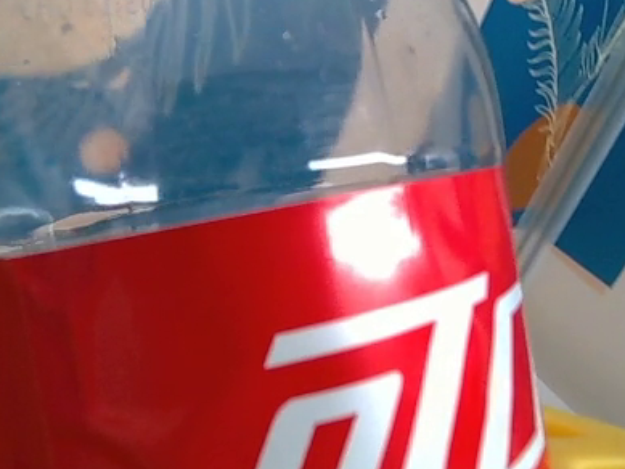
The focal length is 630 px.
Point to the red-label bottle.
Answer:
(191, 373)

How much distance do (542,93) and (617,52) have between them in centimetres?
12.2

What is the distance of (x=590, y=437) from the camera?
0.078 m

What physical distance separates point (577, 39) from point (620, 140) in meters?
0.162

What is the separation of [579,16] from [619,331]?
39.7 centimetres

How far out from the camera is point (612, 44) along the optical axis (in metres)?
0.766

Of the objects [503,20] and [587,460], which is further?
[503,20]

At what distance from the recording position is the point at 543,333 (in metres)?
0.908

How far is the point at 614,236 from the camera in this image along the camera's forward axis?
82.5cm

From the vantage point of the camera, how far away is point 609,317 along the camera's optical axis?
0.832 metres

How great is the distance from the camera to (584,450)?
0.075 meters

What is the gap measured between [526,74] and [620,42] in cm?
15.9

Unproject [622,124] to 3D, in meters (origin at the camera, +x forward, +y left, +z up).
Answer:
(0.808, -0.394, 0.141)

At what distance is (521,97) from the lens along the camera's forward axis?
0.729m

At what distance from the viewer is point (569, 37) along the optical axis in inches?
28.18

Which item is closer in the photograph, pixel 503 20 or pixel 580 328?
pixel 503 20

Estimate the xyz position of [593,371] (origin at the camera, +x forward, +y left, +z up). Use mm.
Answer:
(853, -368, -179)
